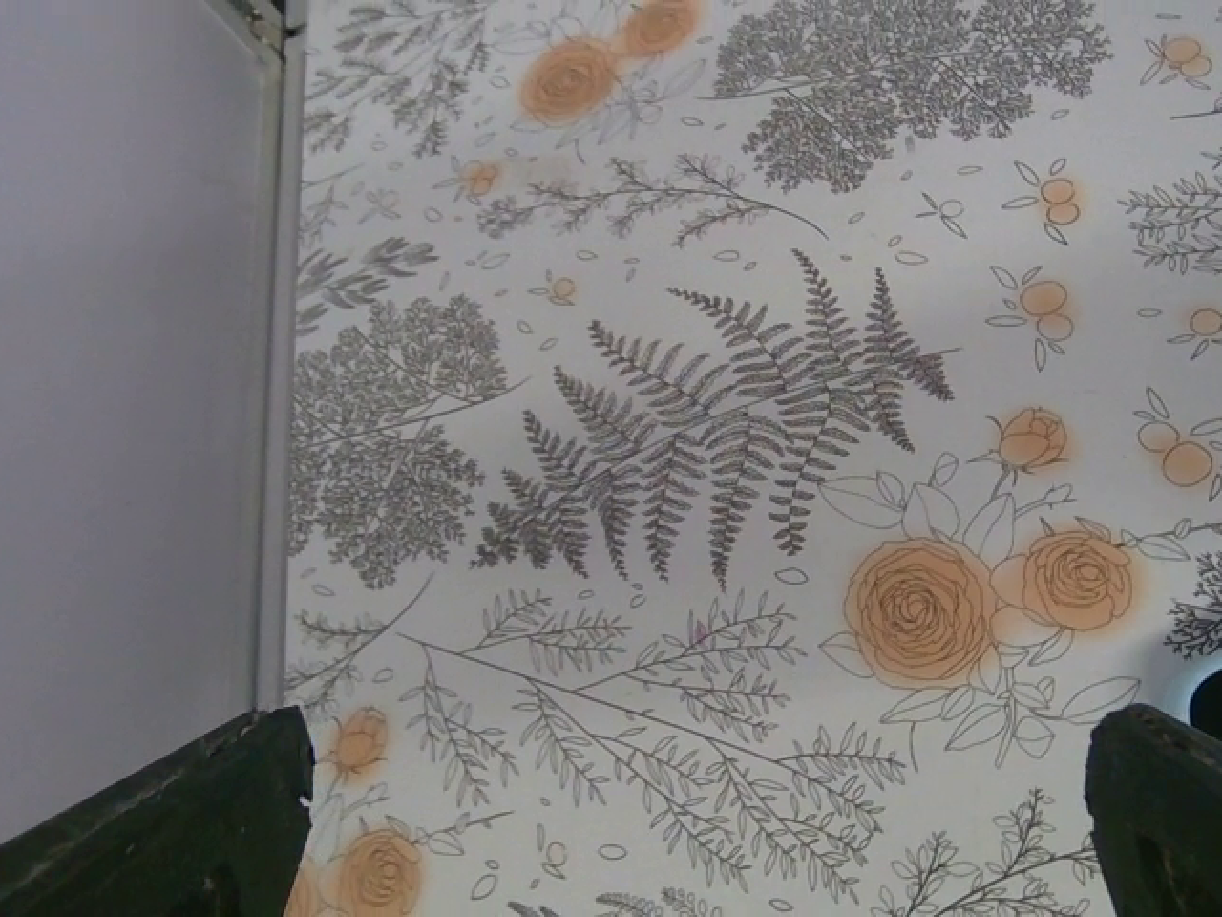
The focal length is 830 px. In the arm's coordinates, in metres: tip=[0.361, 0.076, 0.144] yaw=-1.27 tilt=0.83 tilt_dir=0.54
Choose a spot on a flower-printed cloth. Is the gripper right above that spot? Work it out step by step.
Flower-printed cloth: pixel (837, 434)
Where the gripper would land: (831, 764)
Offset right in the image ~ 0.009 m
Offset up in the image ~ 0.093 m
Image right, in the arm's axes = (cos(yaw), sin(yaw)) = (cos(-1.27), sin(-1.27)) = (0.296, -0.955)
Image up, in the arm's axes = (-sin(yaw), cos(yaw)) = (0.955, 0.296)
Move = offset right * image right + offset up * image up = 0.009 * (0.296, -0.955) + 0.093 * (0.955, 0.296) = (0.091, 0.019) m
Goal = tip + move = (0.361, 0.076) + (0.091, 0.019) = (0.452, 0.095) m
Distance to move = sqrt(0.091**2 + 0.019**2) = 0.093 m
Lined up (within 0.02 m)? 0.093 >= 0.02, so no
